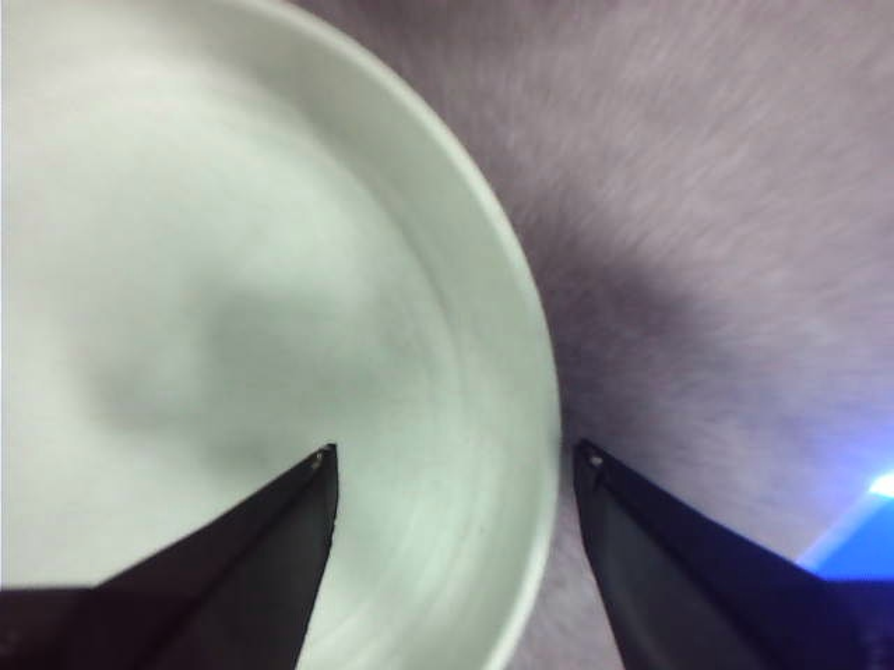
finger alignment to the plate seen at (211, 279) ... 6.2 centimetres left, then 2.9 centimetres up
gripper advance to level with the plate seen at (211, 279) ... 4.1 centimetres
